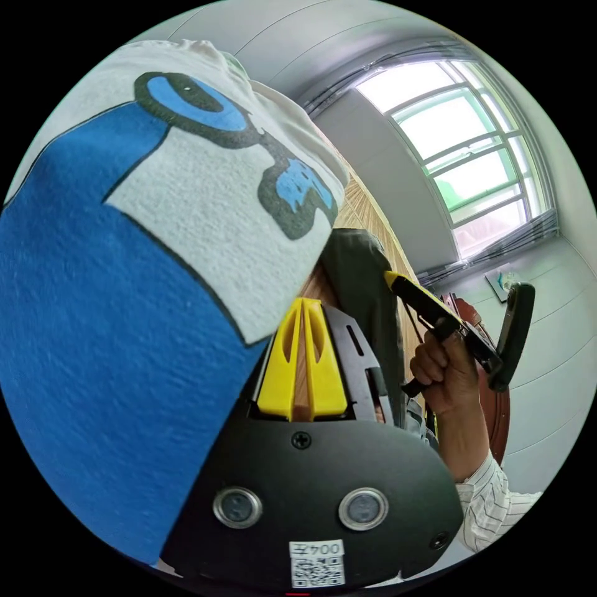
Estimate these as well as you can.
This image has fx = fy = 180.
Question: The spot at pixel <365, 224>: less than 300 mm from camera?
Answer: No

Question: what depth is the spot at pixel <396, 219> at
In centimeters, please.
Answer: 193.3 cm

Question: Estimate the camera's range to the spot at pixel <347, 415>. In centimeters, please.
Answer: 6.2 cm

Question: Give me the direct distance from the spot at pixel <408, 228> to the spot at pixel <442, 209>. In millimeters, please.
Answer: 550 mm

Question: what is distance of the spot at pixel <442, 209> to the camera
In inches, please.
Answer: 63.1 in

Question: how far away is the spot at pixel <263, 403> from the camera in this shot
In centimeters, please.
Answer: 6.2 cm

